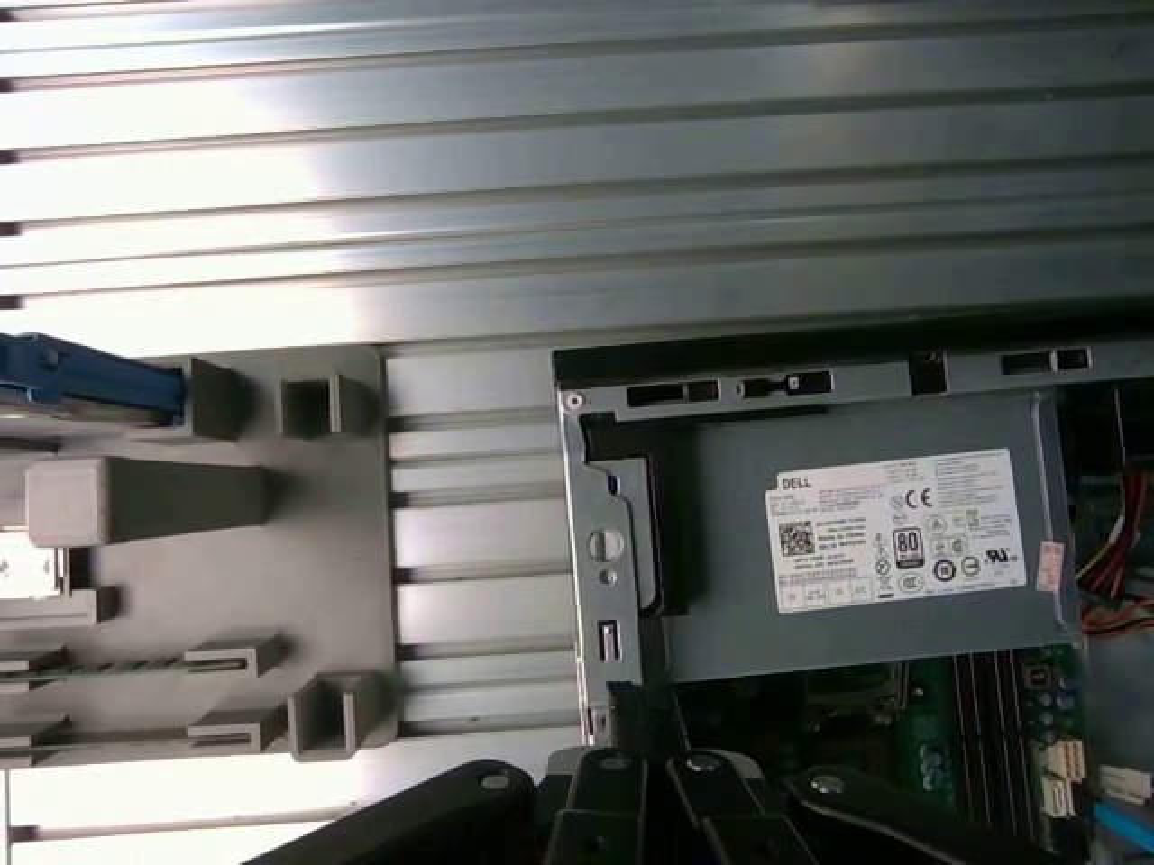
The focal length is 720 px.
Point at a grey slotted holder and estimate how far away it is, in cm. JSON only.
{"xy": [233, 543], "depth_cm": 36.4}
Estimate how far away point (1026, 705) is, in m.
0.348
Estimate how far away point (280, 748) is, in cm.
36.0
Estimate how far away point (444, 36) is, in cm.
38.2
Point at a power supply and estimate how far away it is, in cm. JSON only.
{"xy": [866, 543], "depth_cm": 21.6}
